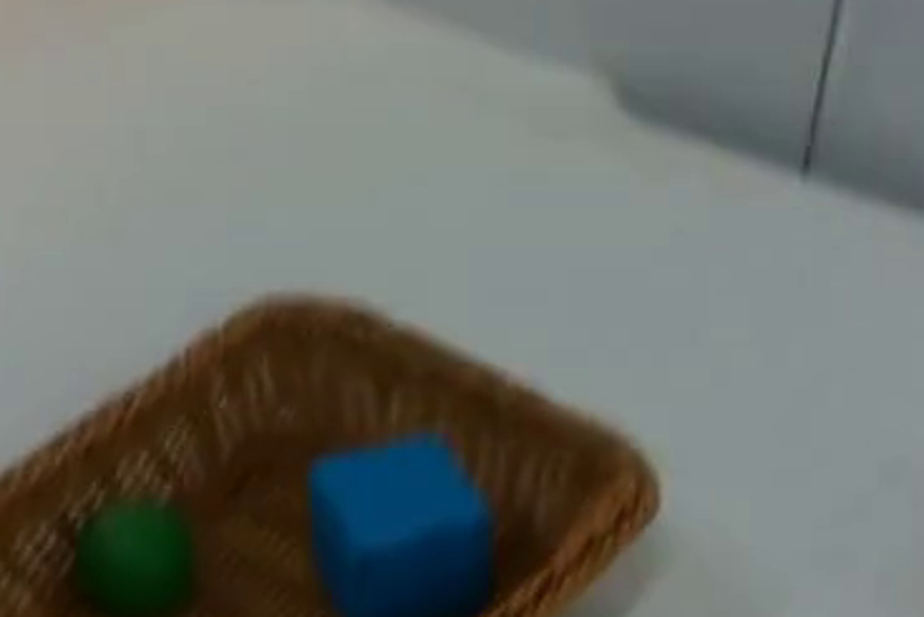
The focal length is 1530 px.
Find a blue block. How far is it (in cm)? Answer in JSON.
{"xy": [401, 525], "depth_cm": 51.7}
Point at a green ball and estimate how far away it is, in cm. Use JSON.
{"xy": [132, 550], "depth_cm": 53.8}
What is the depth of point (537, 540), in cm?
58.1
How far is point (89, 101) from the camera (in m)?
0.890
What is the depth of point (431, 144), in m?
0.850
